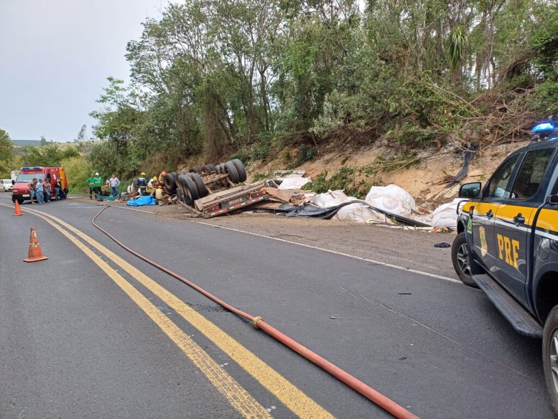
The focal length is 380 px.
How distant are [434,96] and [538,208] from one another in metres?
11.9

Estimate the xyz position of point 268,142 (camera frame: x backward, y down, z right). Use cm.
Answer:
(-2508, -439, -66)

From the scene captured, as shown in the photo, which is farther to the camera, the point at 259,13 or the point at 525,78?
the point at 259,13

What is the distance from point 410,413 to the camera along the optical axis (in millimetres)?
2449

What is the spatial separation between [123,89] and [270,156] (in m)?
18.9

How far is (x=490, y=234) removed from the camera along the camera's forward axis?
154 inches

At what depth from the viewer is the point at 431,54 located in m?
16.4

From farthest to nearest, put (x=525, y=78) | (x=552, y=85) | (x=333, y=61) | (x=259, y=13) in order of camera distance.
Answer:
(x=259, y=13) → (x=333, y=61) → (x=525, y=78) → (x=552, y=85)

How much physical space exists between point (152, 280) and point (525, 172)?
4850 millimetres

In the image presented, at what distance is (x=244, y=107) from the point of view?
27547 mm

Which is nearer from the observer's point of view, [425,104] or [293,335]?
[293,335]

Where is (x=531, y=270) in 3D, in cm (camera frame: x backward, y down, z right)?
(-291, 46, 191)

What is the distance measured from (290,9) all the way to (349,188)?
378 inches

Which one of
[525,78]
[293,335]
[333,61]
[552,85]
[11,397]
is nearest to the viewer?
[11,397]

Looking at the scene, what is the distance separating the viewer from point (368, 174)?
1587 cm

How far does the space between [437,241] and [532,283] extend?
5.94 m

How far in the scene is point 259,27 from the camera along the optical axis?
24.1 m

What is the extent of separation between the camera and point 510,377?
2908 mm

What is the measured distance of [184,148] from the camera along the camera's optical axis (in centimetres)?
3231

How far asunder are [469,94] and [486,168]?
334 centimetres

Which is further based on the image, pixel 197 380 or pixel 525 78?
pixel 525 78

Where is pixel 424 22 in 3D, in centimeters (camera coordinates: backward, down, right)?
(-1520, -737, 574)

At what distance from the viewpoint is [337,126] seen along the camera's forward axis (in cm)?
1722
